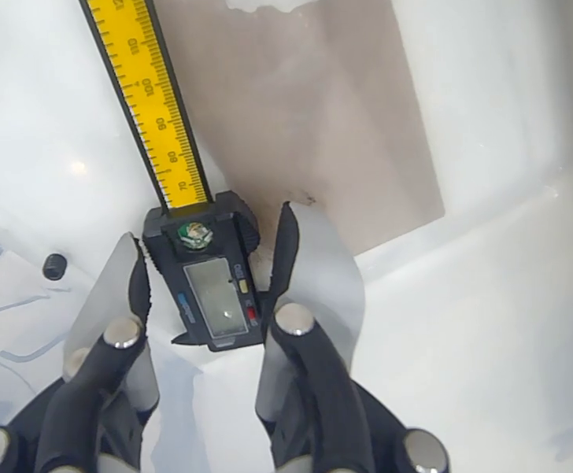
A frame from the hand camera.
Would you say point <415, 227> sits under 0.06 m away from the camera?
no
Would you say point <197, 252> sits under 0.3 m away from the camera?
yes
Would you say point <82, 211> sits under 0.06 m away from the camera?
no
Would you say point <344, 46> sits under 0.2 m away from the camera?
yes
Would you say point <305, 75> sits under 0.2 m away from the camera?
yes
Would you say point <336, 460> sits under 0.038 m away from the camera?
no
